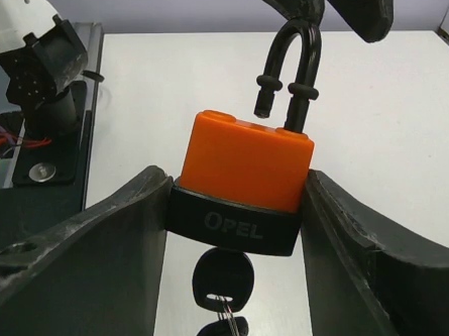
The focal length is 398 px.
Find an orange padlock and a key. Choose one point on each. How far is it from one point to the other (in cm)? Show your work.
Orange padlock: at (246, 153), depth ≈ 13.1 cm
Key: at (221, 273), depth ≈ 13.8 cm
Difference in the image plane ≈ 4.4 cm
Depth difference = 13.8 − 13.1 = 0.7 cm
Distance = √(difference in the image plane² + depth difference²) = √(4.4² + 0.7²) = 4.5 cm
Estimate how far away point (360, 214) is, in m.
0.096
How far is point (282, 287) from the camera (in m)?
0.407
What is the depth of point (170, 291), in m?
0.396
